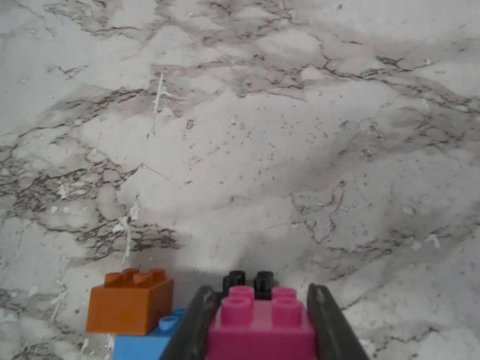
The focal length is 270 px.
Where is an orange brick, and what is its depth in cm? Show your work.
Location: (132, 301)
Opposite edges: (90, 300), (172, 303)
Size in pixels = √((172 - 90)² + (303 - 300)²) = 82 px
Physical size ≈ 4.1 cm
Distance = focal length · physical size / size in pixels = 270 · 4.1 / 82 = 13.5 cm
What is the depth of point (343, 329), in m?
0.068
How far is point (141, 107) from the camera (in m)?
0.194
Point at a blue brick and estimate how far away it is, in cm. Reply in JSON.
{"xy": [137, 351], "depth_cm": 12.7}
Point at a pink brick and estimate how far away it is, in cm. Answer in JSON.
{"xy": [260, 356], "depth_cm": 7.3}
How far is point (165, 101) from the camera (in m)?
0.193
